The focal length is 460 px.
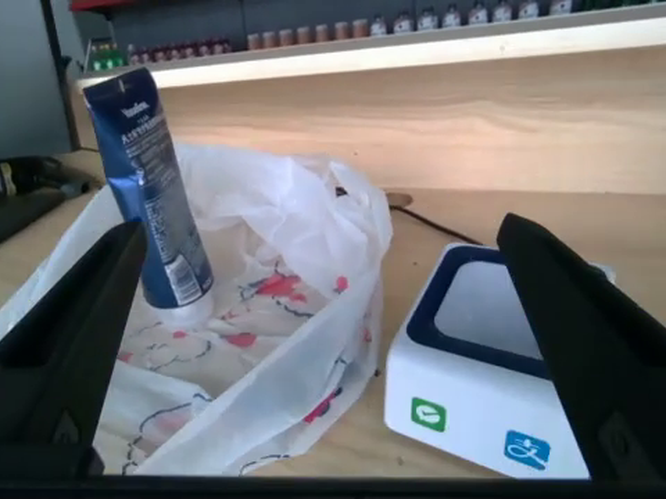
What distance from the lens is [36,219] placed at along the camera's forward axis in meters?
0.615

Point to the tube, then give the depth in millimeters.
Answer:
(150, 194), 296 millimeters

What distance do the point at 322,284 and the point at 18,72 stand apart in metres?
0.438

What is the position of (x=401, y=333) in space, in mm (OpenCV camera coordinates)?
(36, 45, 250)

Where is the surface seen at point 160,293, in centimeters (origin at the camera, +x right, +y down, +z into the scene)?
(-12.9, 3.3, 33.0)

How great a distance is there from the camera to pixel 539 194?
20.47 inches

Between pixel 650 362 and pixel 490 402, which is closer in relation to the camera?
pixel 650 362

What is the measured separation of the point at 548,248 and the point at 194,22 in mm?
2110

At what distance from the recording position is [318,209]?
0.411m

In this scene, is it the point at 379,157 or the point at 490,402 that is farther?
the point at 379,157

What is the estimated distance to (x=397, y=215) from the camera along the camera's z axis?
0.515 m

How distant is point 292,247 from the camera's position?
41.5 cm

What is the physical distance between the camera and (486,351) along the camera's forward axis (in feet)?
0.766

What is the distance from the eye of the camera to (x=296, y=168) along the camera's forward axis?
43.3 cm

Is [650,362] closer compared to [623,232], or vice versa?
[650,362]

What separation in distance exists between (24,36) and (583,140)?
61.4 cm

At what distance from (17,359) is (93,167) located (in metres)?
0.721

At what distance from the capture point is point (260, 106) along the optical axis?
0.577 meters
